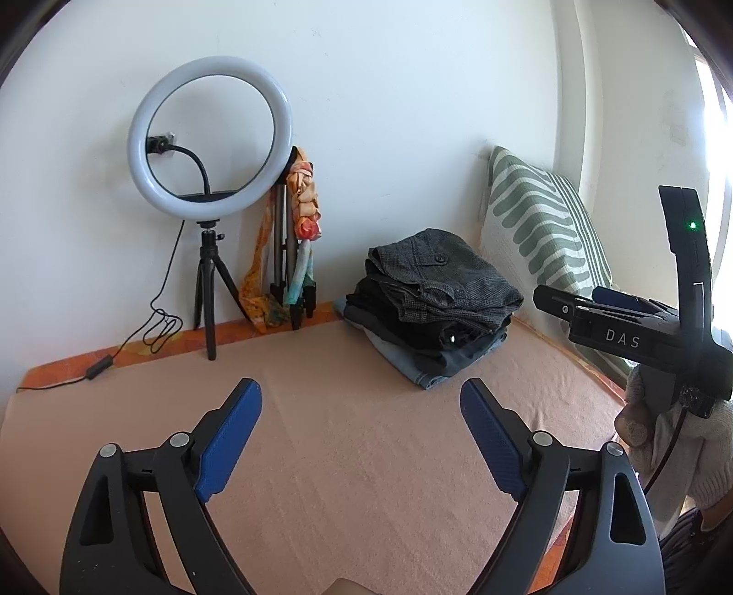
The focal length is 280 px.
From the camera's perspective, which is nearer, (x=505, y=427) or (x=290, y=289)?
(x=505, y=427)

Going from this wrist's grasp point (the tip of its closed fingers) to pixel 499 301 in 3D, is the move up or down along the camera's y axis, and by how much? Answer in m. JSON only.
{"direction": "up", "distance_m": 0.039}

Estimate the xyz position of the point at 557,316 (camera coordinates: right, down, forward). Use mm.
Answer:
(126, 8, 150)

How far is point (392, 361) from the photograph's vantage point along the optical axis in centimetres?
43.7

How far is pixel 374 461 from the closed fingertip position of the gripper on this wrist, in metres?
0.216

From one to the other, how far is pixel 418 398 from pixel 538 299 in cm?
25.8

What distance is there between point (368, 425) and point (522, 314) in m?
0.517

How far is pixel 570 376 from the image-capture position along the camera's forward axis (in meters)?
0.423

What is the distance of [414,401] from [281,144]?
0.415 meters

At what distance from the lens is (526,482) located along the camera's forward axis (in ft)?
0.183

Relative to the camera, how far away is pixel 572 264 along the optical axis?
1.992 feet

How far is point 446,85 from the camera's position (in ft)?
1.620

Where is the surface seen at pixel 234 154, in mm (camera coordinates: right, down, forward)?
(-207, -245, 382)

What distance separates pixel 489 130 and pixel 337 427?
793 millimetres

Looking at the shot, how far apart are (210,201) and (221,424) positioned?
374mm

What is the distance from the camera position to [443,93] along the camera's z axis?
0.502 metres

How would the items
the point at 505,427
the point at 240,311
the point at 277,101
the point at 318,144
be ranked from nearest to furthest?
the point at 505,427 → the point at 277,101 → the point at 318,144 → the point at 240,311

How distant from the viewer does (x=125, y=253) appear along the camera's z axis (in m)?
0.352

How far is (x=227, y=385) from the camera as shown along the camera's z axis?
0.370m

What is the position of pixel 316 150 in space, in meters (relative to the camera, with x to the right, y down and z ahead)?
(-0.082, -0.280, 0.458)

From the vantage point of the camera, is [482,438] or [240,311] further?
[240,311]

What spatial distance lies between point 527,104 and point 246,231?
0.932 meters

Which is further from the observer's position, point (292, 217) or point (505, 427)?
point (292, 217)

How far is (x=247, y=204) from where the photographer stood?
377 mm

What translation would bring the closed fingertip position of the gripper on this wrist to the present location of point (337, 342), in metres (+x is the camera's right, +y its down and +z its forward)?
(-0.040, 0.031, 0.360)

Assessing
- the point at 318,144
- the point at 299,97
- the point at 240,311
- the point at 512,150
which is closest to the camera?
the point at 299,97

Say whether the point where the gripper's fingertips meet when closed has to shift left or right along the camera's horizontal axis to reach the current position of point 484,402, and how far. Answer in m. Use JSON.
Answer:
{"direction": "right", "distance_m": 0.045}
